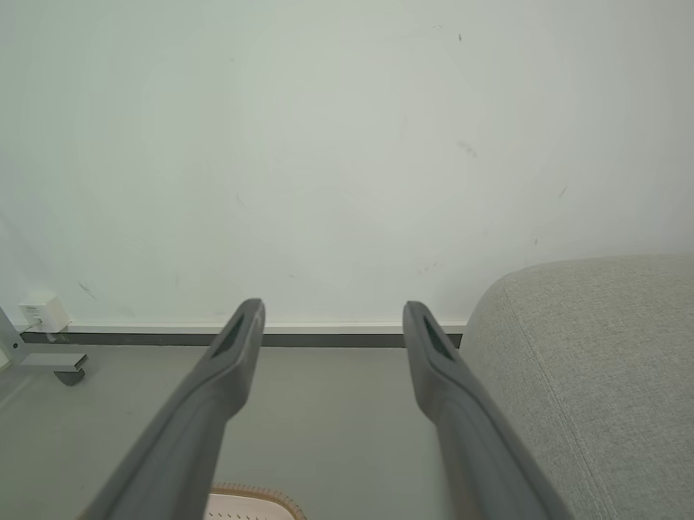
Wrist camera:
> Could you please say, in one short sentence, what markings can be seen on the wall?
The wall has a few small, faint scuffs and dark marks.
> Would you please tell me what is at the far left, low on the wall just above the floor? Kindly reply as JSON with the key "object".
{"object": "small white box, apparently a power outlet"}
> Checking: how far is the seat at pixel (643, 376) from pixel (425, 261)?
About 18.5 in
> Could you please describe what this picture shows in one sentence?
Two grey gripper fingers reach into view in front of a pale, scuffed wall and a grey-green floor, with a grey upholstered piece of furniture on the right, a small white box and a caster at the left, and the edge of a pale item with a tan rim at the bottom.
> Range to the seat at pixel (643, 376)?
About 10.0 in
